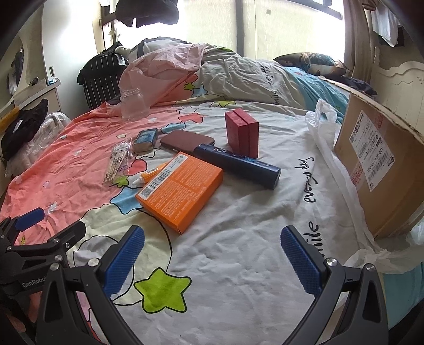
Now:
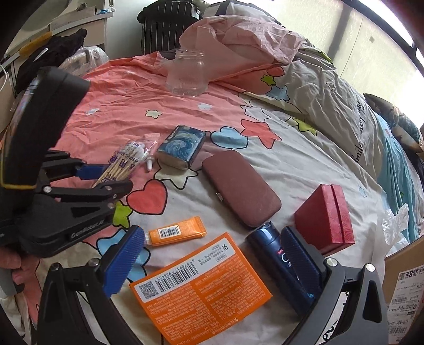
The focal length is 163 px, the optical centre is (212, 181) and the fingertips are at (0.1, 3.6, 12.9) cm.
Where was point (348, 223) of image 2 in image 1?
[251, 120]
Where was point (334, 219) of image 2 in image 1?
[242, 124]
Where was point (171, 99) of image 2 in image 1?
[129, 124]
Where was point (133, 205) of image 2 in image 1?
[128, 174]
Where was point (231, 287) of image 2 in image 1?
[192, 171]
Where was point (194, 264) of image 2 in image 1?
[168, 169]
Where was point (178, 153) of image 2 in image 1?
[144, 140]
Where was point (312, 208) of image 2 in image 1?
[230, 128]
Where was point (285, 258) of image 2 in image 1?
[219, 150]
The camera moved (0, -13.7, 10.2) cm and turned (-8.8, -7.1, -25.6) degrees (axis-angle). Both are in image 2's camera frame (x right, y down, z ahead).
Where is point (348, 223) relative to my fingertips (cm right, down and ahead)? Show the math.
Match in image 1: (251, 120)
Lens distortion: too large to triangulate
Estimated depth: about 11.6 cm
Right of the camera: about 13.5 cm
Down from the camera: about 4.2 cm
From the fingertips = (right, down, depth) - fingertips = (13.5, 4.2, 11.6) - (0.1, 3.6, 12.9) = (13.4, 0.6, -1.3) cm
Is that point where the fingertips would close? no
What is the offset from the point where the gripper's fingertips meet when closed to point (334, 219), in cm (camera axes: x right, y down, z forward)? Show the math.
Match in image 1: (242, 124)
Lens distortion: too large to triangulate
Estimated depth: about 12.1 cm
Right of the camera: about 11.7 cm
Down from the camera: about 3.6 cm
From the fingertips = (right, down, depth) - fingertips = (11.7, 3.6, 12.1) - (0.1, 3.6, 12.9) = (11.6, 0.0, -0.8) cm
Is that point where the fingertips would close? no
